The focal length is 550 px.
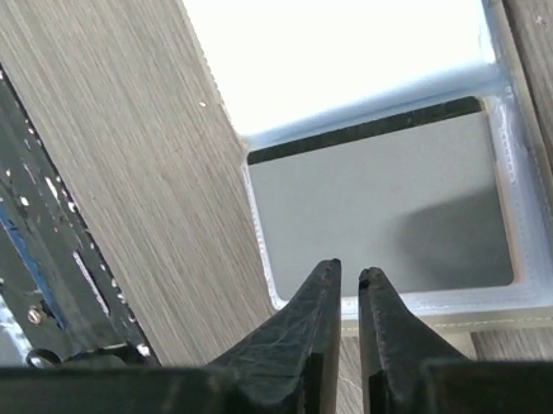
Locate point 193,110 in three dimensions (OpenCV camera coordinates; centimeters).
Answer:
(-3.2, -3.8, 22.4)

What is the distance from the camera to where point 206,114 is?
0.725ft

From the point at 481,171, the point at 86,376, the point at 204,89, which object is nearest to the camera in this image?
the point at 86,376

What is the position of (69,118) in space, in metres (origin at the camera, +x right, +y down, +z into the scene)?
(-0.094, -0.041, 0.269)

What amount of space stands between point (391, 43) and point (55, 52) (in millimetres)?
166

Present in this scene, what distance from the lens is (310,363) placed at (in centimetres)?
8.3

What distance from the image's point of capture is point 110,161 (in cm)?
26.4

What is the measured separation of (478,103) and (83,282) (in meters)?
0.242

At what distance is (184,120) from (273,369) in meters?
0.164

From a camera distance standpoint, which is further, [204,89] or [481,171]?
[204,89]

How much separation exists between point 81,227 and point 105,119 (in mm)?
68

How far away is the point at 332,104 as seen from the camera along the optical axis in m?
0.173

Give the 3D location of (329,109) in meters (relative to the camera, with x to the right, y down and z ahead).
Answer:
(0.017, -0.031, 0.175)

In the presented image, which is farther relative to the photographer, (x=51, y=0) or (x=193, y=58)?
(x=51, y=0)

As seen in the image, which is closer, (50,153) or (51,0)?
(51,0)

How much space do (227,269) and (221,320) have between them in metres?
0.031

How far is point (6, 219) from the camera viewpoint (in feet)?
1.079

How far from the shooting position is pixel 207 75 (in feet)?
0.694

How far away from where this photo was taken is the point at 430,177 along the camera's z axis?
155 millimetres

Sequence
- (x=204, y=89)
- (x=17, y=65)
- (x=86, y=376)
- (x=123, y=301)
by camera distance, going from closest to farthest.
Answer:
1. (x=86, y=376)
2. (x=204, y=89)
3. (x=17, y=65)
4. (x=123, y=301)

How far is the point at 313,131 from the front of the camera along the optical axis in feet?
0.591

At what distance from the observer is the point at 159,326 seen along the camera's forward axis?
0.292m

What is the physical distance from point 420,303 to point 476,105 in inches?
2.58
